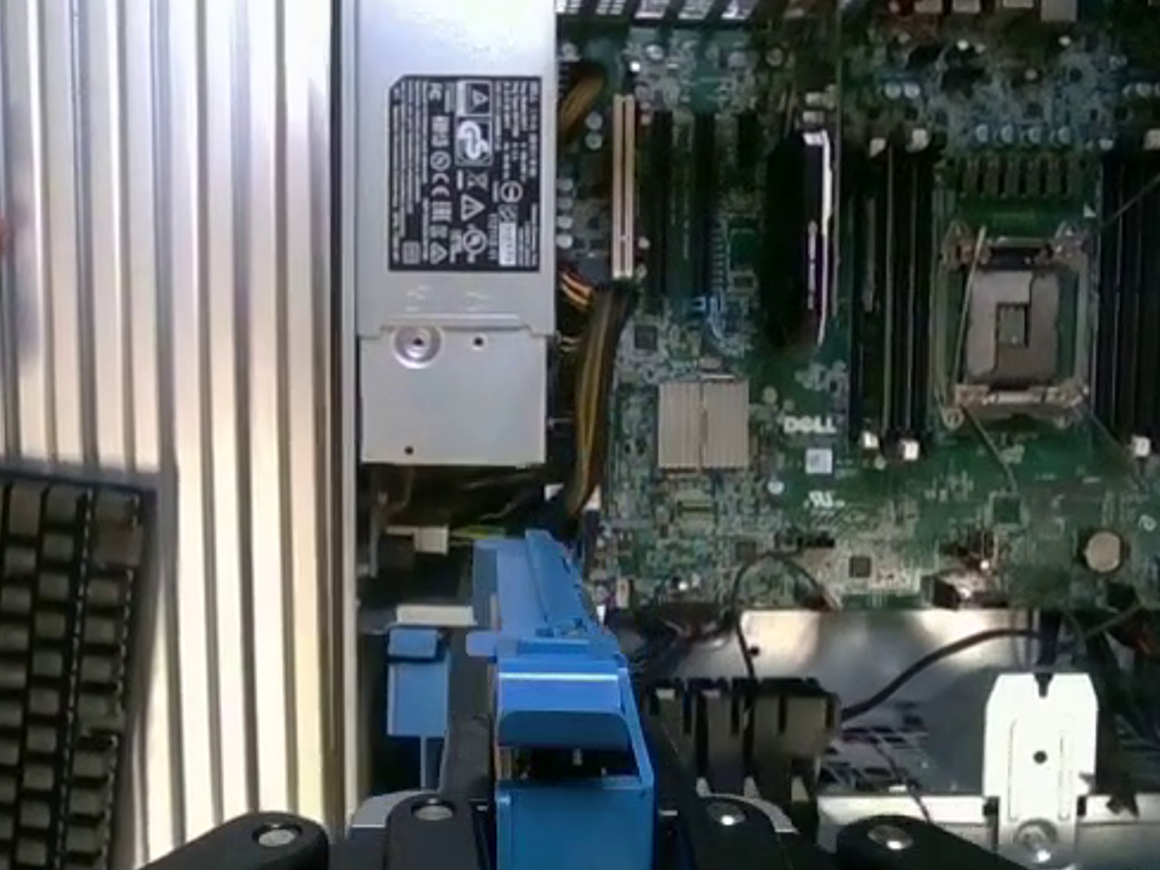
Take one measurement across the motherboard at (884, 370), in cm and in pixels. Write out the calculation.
Physical size ≈ 28.9 cm
Edges: (884, 20), (884, 604)
Apparent size = 604 - 20 = 584 px
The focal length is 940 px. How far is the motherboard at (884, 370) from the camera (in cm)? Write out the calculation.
Depth = focal length · physical size / apparent size = 940 · 28.9 / 584 = 46.5 cm
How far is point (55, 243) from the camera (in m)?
0.477
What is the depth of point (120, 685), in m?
0.466
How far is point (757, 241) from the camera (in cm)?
46.0
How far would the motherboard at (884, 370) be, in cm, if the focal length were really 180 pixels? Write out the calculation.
Depth = focal length · physical size / apparent size = 180 · 28.9 / 584 = 8.9 cm
